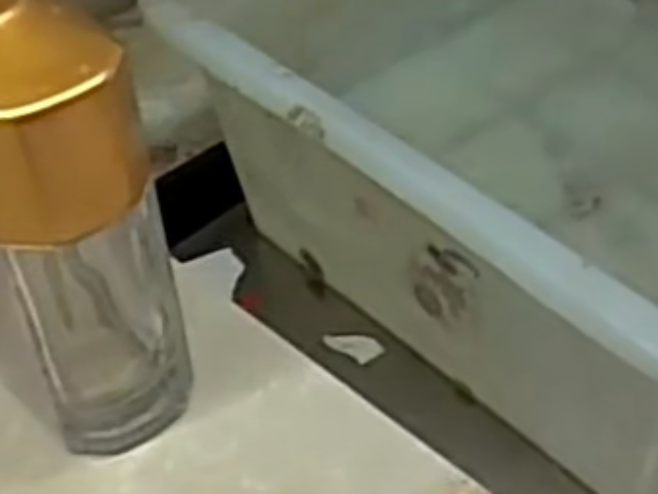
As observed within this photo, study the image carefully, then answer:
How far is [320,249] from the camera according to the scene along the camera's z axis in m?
0.608

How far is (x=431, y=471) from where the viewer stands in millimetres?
378

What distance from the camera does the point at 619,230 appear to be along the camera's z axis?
1.927 feet

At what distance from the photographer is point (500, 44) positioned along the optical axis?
0.674 metres

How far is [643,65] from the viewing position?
66.4 centimetres

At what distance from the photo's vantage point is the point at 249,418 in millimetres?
402

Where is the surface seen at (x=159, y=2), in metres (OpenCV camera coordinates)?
(-0.080, -0.116, 0.577)

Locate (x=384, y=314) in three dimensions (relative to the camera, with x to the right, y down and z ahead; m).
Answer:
(0.028, 0.034, 0.579)

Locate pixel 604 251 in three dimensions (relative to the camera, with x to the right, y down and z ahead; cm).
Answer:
(13.7, 0.3, 58.1)

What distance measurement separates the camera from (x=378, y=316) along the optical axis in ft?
1.922

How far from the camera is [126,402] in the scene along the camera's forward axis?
1.314 ft

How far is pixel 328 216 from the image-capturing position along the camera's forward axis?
0.563 m
